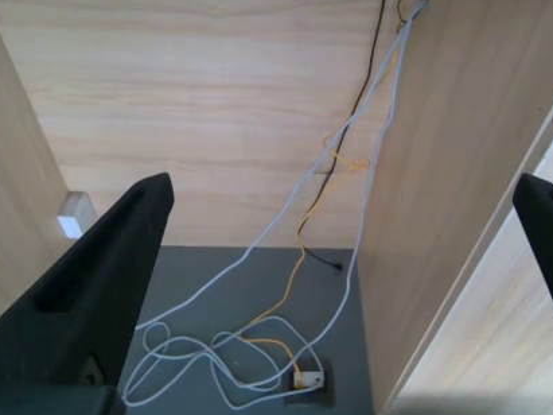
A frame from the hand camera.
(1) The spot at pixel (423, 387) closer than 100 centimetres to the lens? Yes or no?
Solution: Yes.
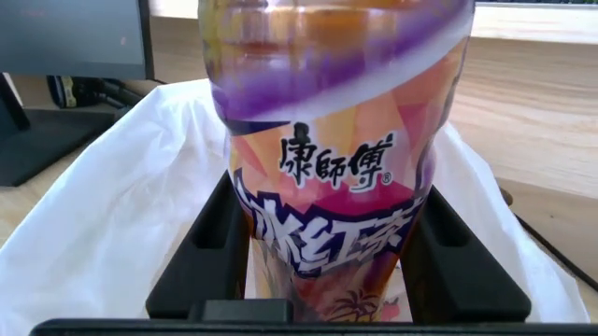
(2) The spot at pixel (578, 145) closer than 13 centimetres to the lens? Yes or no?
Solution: No.
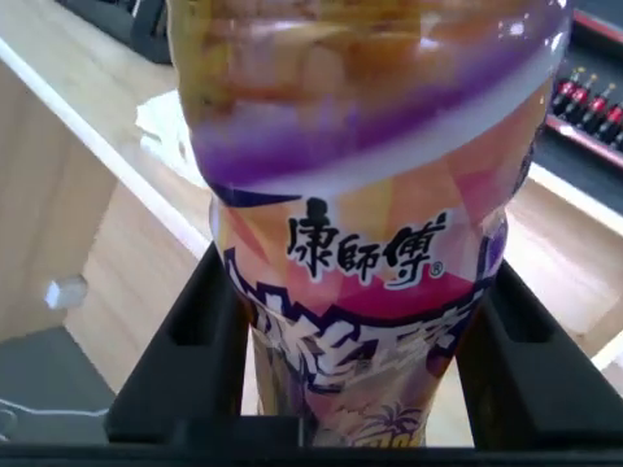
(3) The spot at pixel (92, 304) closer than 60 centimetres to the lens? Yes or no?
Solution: No.
